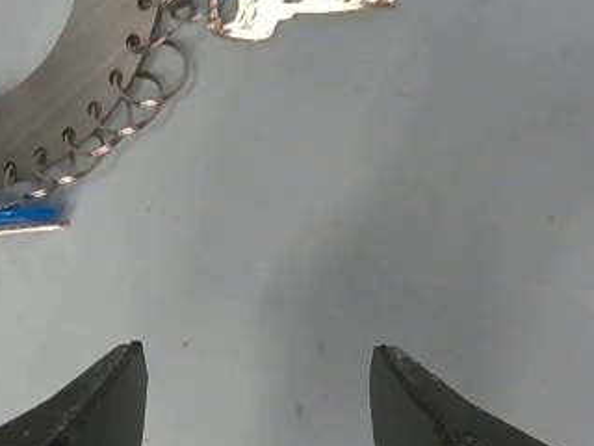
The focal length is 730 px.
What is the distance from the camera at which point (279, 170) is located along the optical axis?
0.690ft

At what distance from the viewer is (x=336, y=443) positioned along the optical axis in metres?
0.21

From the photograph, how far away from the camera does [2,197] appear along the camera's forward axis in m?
0.23

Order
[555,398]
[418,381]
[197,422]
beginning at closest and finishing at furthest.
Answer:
[418,381] < [555,398] < [197,422]

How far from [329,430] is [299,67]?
0.340ft

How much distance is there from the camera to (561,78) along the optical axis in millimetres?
194

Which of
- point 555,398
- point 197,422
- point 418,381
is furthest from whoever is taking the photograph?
point 197,422

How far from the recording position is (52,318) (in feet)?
0.74

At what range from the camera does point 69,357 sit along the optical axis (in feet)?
0.74

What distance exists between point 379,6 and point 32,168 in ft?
0.38

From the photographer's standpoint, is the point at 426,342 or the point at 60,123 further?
the point at 60,123

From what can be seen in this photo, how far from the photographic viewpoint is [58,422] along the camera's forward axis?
9.8 cm

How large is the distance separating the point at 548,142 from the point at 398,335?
0.212ft

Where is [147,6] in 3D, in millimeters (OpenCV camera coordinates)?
(-45, -64, 220)

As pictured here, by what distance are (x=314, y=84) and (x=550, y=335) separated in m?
0.09

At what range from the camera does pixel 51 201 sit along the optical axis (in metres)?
0.23

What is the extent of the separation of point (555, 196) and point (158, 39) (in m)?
0.12

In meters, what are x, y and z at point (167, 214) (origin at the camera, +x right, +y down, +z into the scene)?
(-0.039, -0.002, 0.218)

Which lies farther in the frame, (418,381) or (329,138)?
(329,138)

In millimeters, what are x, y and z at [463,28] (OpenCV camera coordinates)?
(44, -51, 199)

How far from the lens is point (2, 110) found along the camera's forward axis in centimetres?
22.9
